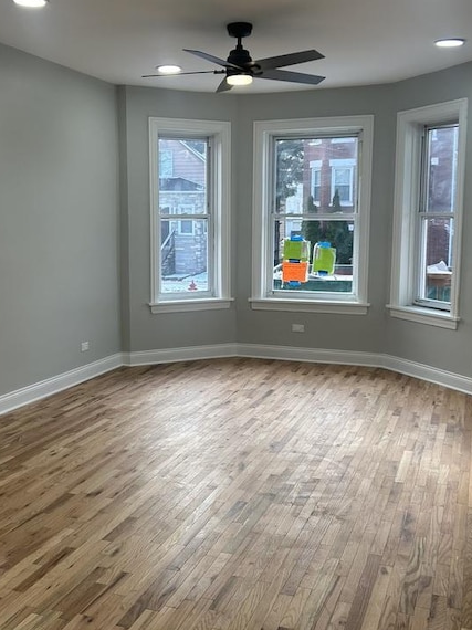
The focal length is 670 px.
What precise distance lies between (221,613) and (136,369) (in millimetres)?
4084

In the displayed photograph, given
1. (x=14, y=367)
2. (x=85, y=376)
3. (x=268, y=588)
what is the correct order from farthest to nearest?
1. (x=85, y=376)
2. (x=14, y=367)
3. (x=268, y=588)

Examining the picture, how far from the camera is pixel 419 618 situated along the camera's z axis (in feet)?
8.61

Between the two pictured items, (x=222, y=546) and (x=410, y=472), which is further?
(x=410, y=472)

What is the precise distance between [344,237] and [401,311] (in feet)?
3.18

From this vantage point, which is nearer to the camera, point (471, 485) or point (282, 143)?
point (471, 485)

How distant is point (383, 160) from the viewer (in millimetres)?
6474

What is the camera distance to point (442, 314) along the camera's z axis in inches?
237

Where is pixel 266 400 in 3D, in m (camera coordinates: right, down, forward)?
(0.25, 0.70, 5.57)

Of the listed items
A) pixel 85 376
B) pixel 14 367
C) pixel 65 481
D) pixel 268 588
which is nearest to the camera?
pixel 268 588

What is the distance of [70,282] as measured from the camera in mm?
5787

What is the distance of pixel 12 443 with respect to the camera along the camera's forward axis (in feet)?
14.5

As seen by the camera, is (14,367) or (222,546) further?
(14,367)

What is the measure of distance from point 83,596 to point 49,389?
309 centimetres

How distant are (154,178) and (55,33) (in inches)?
85.9

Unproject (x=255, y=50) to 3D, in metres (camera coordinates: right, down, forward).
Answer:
(0.15, -1.96, 4.92)

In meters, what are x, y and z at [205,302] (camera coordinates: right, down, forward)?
(-0.32, -0.13, 6.98)

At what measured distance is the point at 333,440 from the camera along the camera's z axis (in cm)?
462

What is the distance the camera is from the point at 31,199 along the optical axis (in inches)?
205

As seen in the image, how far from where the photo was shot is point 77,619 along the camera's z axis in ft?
8.34

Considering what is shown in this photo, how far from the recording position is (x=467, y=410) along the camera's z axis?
210 inches

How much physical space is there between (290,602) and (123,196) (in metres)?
4.56

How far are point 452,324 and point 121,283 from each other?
3.09m
